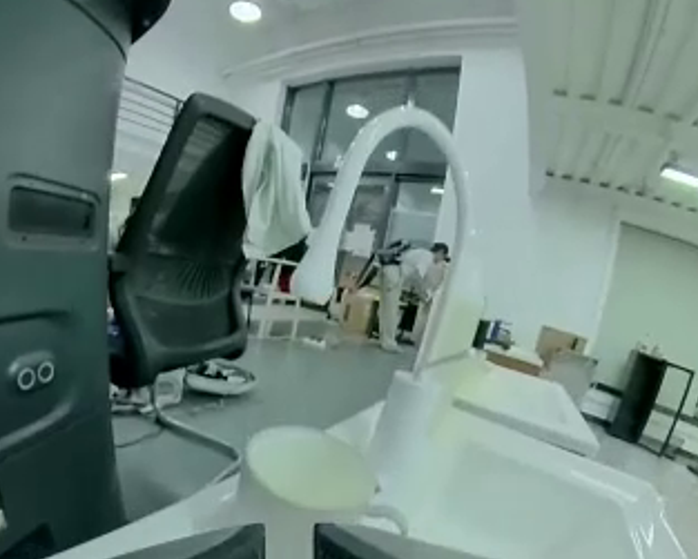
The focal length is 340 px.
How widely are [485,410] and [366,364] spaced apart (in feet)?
8.367

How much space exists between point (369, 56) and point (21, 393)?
6825 millimetres

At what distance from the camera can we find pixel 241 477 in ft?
0.543

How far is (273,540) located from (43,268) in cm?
32.6

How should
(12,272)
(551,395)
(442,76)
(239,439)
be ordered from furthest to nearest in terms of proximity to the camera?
(442,76), (239,439), (551,395), (12,272)

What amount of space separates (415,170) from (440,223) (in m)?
1.130

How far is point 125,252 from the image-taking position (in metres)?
0.600

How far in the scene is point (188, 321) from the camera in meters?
0.779

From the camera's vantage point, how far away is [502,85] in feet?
15.871

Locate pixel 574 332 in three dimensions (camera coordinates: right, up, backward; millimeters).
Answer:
(3107, -586, -4352)

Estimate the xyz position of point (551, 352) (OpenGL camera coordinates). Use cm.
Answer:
(267.6, -83.6, -416.8)

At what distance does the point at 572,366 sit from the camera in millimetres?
3741

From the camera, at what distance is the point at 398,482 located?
35.2cm

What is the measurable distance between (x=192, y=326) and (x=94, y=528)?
547 mm

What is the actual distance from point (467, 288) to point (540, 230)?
4884 mm

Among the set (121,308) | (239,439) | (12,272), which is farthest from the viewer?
(239,439)

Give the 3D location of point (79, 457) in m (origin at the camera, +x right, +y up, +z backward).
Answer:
(-0.332, -0.207, -0.292)

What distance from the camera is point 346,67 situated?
595.1 centimetres

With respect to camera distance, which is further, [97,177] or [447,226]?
[447,226]

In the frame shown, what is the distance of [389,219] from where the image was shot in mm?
5916

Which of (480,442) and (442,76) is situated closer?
(480,442)

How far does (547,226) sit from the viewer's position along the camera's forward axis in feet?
15.108

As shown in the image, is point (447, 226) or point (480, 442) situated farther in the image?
point (447, 226)
